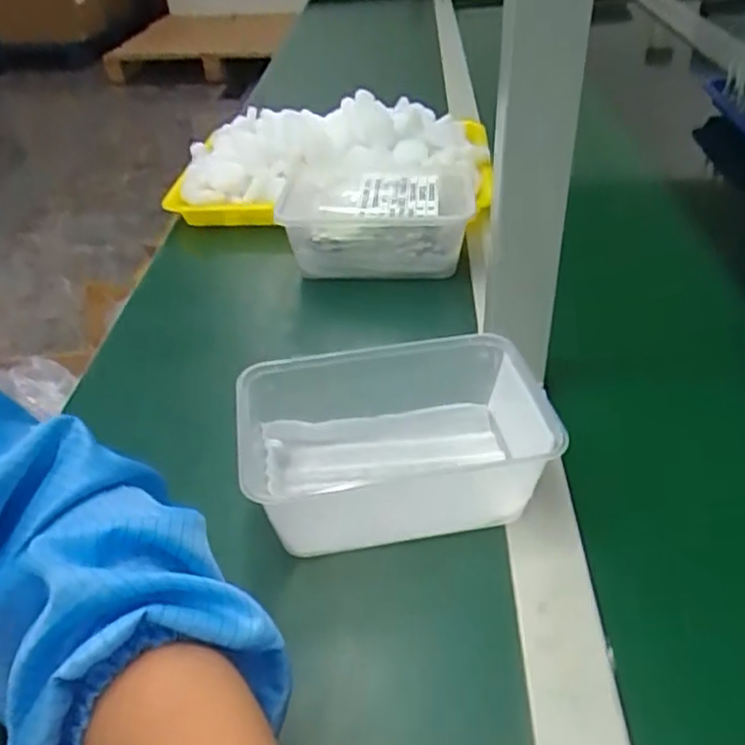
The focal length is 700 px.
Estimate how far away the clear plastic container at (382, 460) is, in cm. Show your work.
Edge pixels: (238, 472), (565, 428)
Physical size ≈ 19.7 cm
Size in the image = sqrt((565 - 238)^2 + (472 - 428)^2) = 330 px
Distance = focal length * physical size / size in the image = 700 * 19.7 / 330 = 41.8 cm
